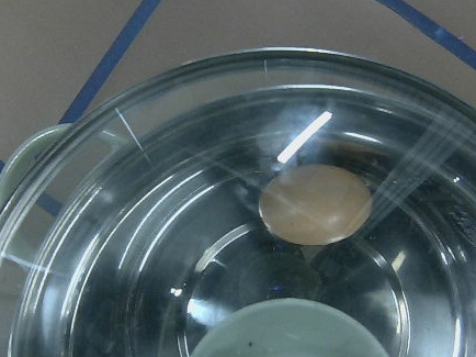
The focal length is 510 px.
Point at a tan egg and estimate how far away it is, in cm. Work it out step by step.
Position in the image: (313, 203)
Endpoints: (259, 204), (370, 204)
Span in pixels = 370 - 259 = 111 px
Real span: about 5.9 cm
Distance = focal length * real span / span in pixels = 510 * 5.9 / 111 = 27.1 cm
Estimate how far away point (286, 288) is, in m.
0.29
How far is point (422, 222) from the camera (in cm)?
26.2
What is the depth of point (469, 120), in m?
0.20
